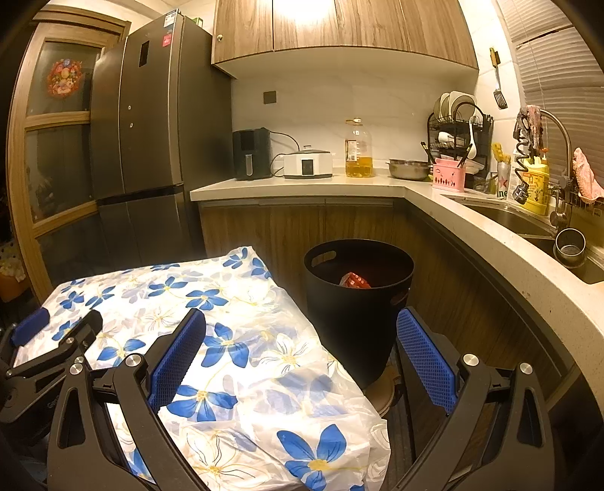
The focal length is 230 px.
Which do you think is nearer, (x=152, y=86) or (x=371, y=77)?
(x=152, y=86)

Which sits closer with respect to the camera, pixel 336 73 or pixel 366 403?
pixel 366 403

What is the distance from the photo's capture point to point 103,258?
1.183m

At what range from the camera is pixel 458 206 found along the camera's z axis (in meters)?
0.547

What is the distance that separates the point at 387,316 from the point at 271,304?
0.221 metres

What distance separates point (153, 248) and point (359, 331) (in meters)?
1.106

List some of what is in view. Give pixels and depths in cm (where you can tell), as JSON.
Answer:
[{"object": "red wrapper", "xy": [355, 281]}, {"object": "wooden cabinets", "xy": [340, 230], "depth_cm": 102.2}, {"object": "countertop", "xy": [302, 187], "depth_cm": 96.3}]

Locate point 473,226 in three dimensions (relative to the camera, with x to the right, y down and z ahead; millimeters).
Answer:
(346, -43, 372)

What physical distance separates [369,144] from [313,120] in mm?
417

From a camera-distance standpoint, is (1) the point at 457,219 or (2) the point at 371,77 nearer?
(1) the point at 457,219

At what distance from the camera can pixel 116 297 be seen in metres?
0.432

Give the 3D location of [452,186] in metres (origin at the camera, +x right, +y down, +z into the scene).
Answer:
(0.658, -0.262, 0.831)

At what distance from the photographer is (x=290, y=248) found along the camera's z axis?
1.086 meters

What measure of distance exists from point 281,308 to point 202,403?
232 mm

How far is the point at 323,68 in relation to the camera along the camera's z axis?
3.856 feet

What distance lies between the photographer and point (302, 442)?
0.196 m

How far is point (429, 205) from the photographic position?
24.04 inches

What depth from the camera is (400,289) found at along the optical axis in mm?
371
